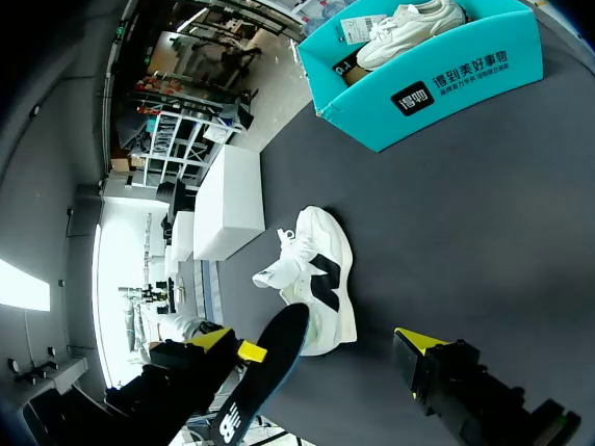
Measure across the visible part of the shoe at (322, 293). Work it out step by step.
True span ≈ 25.7 cm
Edges: (280, 230), (354, 340)
Apparent span = √((354 − 280)² + (340 − 230)²) = 133 px
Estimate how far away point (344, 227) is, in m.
0.428
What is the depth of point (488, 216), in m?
0.234
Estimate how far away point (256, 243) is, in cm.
68.9
